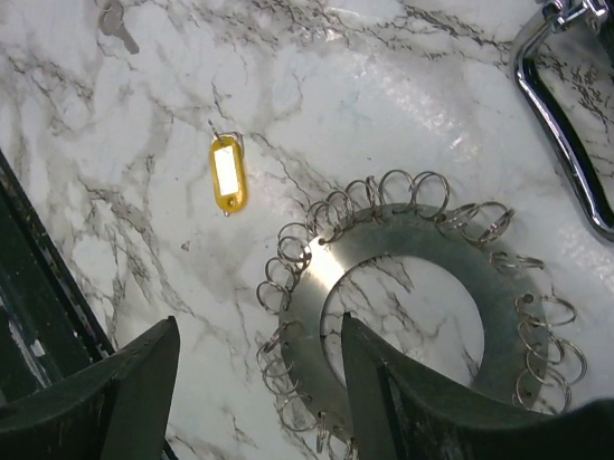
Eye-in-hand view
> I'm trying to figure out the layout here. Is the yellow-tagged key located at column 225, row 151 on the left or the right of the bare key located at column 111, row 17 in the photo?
right
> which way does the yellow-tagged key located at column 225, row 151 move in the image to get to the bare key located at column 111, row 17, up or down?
up
